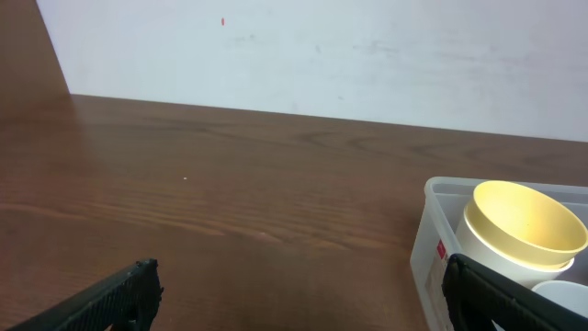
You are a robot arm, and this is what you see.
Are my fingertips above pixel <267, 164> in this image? no
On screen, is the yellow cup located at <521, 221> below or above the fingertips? above
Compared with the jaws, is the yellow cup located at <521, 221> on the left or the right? right
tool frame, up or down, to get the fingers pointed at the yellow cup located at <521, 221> down
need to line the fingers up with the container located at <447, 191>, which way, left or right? right
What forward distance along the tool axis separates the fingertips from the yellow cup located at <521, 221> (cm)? 12.5
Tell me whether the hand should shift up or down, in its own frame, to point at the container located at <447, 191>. down
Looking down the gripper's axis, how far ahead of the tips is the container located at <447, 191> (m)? 0.162
